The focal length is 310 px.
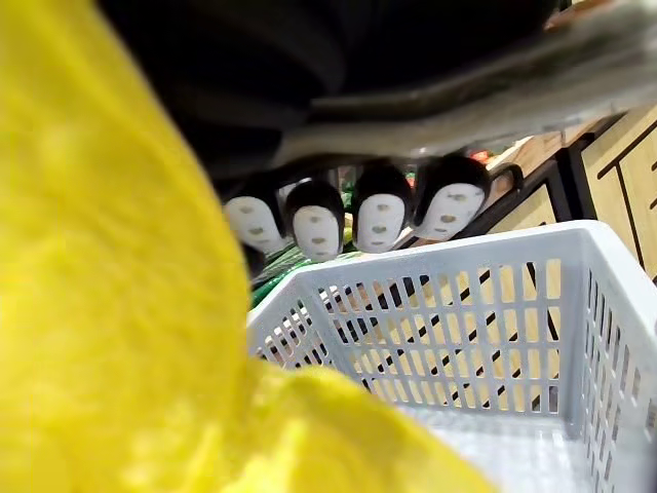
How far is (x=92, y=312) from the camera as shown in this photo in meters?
0.072

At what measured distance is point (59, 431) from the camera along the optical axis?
67 mm

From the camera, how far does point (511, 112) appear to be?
65 mm

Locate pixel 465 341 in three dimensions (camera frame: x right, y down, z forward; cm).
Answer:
(13.1, 7.6, 28.0)

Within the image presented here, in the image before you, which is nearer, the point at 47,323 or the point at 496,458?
the point at 47,323

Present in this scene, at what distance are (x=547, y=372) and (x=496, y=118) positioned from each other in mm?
278

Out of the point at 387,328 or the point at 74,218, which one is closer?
the point at 74,218

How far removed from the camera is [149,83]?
6.1 centimetres

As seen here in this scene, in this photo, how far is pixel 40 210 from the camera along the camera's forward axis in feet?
0.216

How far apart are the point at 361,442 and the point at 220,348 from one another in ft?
0.142

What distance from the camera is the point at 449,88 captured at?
6.3 cm

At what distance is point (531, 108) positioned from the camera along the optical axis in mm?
64

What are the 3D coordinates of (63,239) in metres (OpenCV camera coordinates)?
(-0.057, -0.004, 0.068)

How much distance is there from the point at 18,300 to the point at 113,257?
1.9 cm

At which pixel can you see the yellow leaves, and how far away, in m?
(102, 307), 0.073 m

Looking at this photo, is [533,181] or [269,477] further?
[533,181]

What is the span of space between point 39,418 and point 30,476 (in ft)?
0.039

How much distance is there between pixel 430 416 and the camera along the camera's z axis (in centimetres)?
30.8

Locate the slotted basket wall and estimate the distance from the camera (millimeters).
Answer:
[461, 307], 268 millimeters
